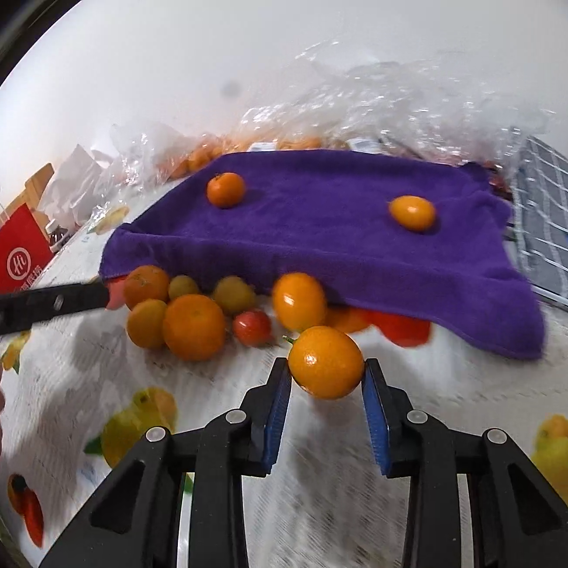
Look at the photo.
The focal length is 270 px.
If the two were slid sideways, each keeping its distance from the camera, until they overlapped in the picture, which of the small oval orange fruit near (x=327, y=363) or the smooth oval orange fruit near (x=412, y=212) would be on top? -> the small oval orange fruit
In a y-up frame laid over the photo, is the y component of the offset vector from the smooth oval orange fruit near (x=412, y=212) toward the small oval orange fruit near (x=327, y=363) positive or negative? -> negative
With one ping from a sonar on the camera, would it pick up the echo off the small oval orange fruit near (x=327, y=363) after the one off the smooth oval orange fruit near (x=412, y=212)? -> no
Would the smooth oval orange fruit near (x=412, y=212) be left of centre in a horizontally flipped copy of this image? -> yes
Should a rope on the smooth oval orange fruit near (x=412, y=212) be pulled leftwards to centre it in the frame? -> yes
